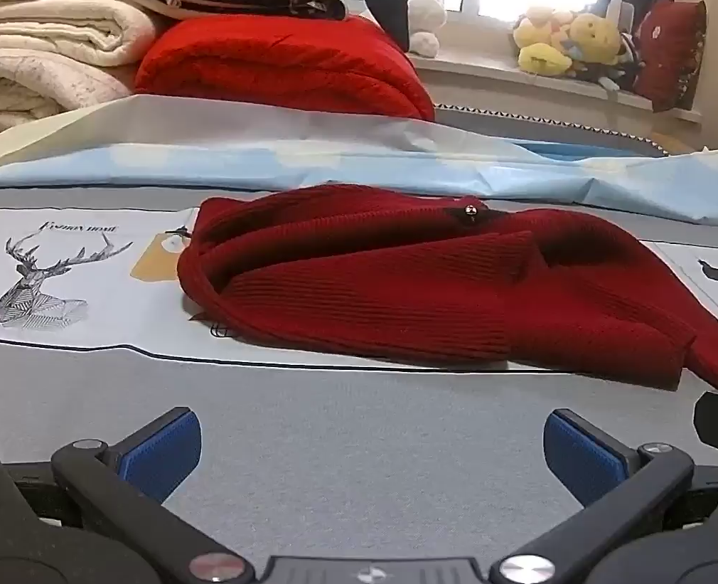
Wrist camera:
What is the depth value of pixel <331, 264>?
Somewhere near 52.1 cm.
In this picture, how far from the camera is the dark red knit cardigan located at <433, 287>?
It's roughly 52.4 cm from the lens.
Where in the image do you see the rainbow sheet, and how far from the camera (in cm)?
No rainbow sheet in view, so I can't say.
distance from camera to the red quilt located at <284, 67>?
I'd estimate 87.3 cm.
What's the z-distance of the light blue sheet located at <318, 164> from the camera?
The camera is 87.6 cm from the light blue sheet located at <318, 164>.
